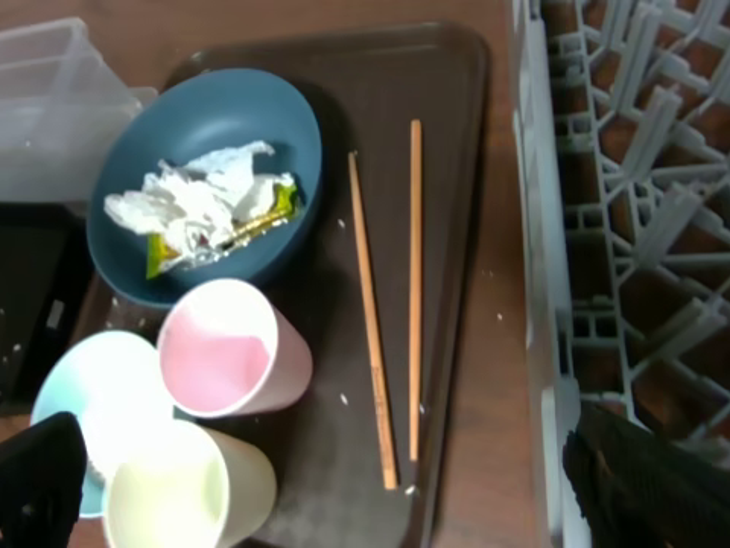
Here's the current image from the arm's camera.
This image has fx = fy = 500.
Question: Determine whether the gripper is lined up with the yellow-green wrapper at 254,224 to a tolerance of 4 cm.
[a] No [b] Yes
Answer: a

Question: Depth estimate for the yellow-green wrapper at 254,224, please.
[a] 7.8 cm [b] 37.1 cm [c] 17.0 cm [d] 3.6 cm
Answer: b

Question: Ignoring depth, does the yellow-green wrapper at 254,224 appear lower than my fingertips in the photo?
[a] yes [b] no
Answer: b

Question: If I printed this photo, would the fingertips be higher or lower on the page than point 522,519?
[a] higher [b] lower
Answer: a

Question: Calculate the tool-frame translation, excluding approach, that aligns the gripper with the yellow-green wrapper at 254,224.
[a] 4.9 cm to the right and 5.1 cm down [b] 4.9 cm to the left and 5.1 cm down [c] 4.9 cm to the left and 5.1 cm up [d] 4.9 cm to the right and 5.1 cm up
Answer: b

